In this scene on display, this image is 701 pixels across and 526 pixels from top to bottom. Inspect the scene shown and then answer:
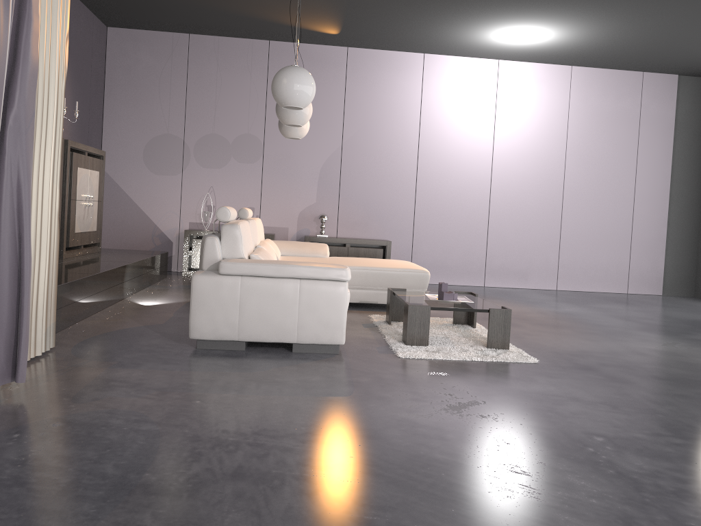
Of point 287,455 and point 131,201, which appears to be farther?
point 131,201

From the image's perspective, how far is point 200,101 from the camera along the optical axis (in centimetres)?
765

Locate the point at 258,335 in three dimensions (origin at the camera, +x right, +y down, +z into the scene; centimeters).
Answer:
(-55, 61, 360)

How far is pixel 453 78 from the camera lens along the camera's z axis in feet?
26.0

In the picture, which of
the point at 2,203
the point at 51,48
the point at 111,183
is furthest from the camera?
the point at 111,183

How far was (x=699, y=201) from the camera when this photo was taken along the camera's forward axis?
8315mm

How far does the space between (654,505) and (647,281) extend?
23.3ft

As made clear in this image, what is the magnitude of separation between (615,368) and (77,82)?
5994 millimetres

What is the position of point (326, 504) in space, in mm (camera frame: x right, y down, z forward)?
(-71, 791, 1769)

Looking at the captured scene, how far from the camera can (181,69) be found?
25.0 ft

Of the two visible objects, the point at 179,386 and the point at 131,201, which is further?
the point at 131,201

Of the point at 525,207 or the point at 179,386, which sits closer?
the point at 179,386

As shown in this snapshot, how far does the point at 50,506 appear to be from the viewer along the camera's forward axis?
1.67 meters

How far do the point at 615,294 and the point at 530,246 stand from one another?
128 centimetres

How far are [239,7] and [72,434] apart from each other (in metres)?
5.34

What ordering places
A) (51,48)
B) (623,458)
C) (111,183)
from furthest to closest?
1. (111,183)
2. (51,48)
3. (623,458)

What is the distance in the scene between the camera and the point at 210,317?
357cm

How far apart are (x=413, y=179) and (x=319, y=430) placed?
5.83 meters

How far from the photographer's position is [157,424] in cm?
233

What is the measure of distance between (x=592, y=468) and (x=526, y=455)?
0.74 feet

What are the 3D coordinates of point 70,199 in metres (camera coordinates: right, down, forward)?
(-2.58, -0.31, 5.58)

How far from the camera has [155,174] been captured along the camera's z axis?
25.0 ft

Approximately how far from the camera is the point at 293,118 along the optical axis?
16.2ft
